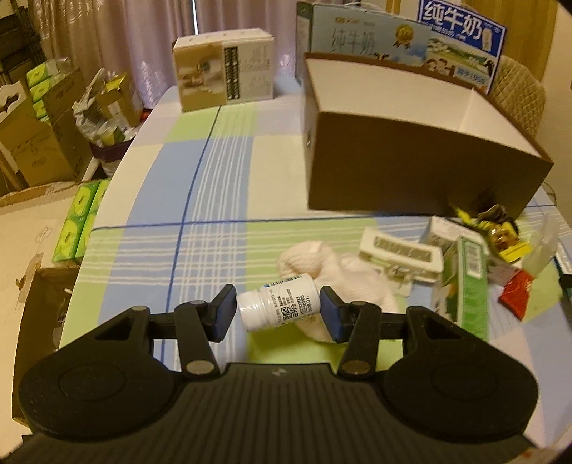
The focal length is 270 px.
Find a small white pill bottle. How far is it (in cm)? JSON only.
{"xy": [282, 302], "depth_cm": 13.3}
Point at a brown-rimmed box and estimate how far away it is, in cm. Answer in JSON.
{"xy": [398, 139], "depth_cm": 21.9}
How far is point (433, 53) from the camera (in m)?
0.461
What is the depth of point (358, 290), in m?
0.177
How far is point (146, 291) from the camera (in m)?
0.228
